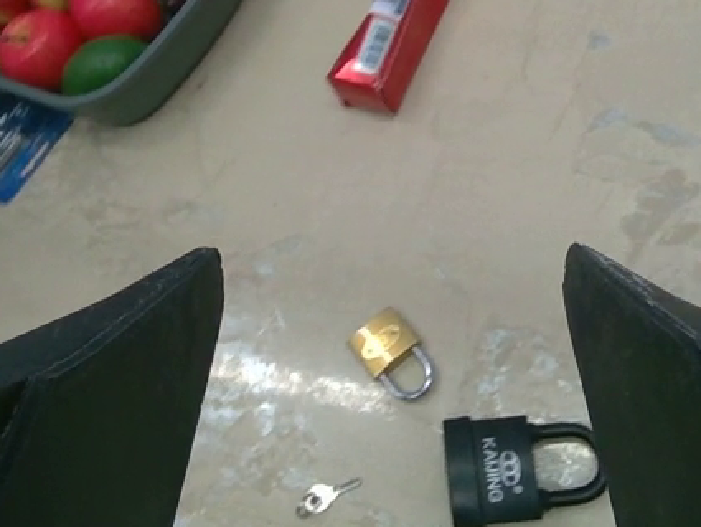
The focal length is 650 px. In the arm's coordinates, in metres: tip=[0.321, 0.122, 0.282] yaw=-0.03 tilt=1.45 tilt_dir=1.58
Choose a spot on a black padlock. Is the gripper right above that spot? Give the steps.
Black padlock: pixel (492, 481)
Spot straight below the gripper: (514, 449)
Gap right in the picture ≈ -0.014 m
Gap up in the picture ≈ -0.015 m
Picture right, in the arm's axes = (cos(yaw), sin(yaw)) = (cos(-0.03), sin(-0.03)) = (1.000, -0.030)
Picture up, in the arm's axes = (-sin(yaw), cos(yaw)) = (0.030, 1.000)
Move = gap right · picture right + gap up · picture up = -0.014 · (1.000, -0.030) + (-0.015) · (0.030, 1.000) = (-0.014, -0.015) m
Goal = tip + move = (0.321, 0.122) + (-0.014, -0.015) = (0.307, 0.107) m
Distance to move = √((-0.014)² + (-0.015)²) = 0.021 m
Lined up (within 0.02 m)? 0.021 ≥ 0.02, so no
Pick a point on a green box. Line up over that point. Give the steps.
Green box: pixel (141, 90)
Spot straight below the gripper: (514, 449)
Gap right in the picture ≈ -0.275 m
Gap up in the picture ≈ 0.281 m
Picture right, in the arm's axes = (cos(yaw), sin(yaw)) = (cos(-0.03), sin(-0.03)) = (1.000, -0.030)
Picture up, in the arm's axes = (-sin(yaw), cos(yaw)) = (0.030, 1.000)
Move = gap right · picture right + gap up · picture up = -0.275 · (1.000, -0.030) + 0.281 · (0.030, 1.000) = (-0.267, 0.289) m
Goal = tip + move = (0.321, 0.122) + (-0.267, 0.289) = (0.054, 0.411) m
Distance to move = √((-0.267)² + 0.289²) = 0.393 m
Lined up before the move (within 0.02 m)? 0.393 ≥ 0.02, so no
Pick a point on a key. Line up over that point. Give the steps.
Key: pixel (320, 494)
Spot straight below the gripper: (514, 449)
Gap right in the picture ≈ -0.119 m
Gap up in the picture ≈ -0.017 m
Picture right, in the arm's axes = (cos(yaw), sin(yaw)) = (cos(-0.03), sin(-0.03)) = (1.000, -0.030)
Picture up, in the arm's axes = (-sin(yaw), cos(yaw)) = (0.030, 1.000)
Move = gap right · picture right + gap up · picture up = -0.119 · (1.000, -0.030) + (-0.017) · (0.030, 1.000) = (-0.120, -0.013) m
Goal = tip + move = (0.321, 0.122) + (-0.120, -0.013) = (0.201, 0.109) m
Distance to move = √((-0.120)² + (-0.013)²) = 0.121 m
Lined up before the move (within 0.02 m)? 0.121 ≥ 0.02, so no
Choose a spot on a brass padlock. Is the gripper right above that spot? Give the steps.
Brass padlock: pixel (386, 341)
Spot straight below the gripper: (514, 449)
Gap right in the picture ≈ -0.075 m
Gap up in the picture ≈ 0.069 m
Picture right, in the arm's axes = (cos(yaw), sin(yaw)) = (cos(-0.03), sin(-0.03)) = (1.000, -0.030)
Picture up, in the arm's axes = (-sin(yaw), cos(yaw)) = (0.030, 1.000)
Move = gap right · picture right + gap up · picture up = -0.075 · (1.000, -0.030) + 0.069 · (0.030, 1.000) = (-0.073, 0.071) m
Goal = tip + move = (0.321, 0.122) + (-0.073, 0.071) = (0.248, 0.193) m
Distance to move = √((-0.073)² + 0.071²) = 0.102 m
Lined up (within 0.02 m)? 0.102 ≥ 0.02, so no
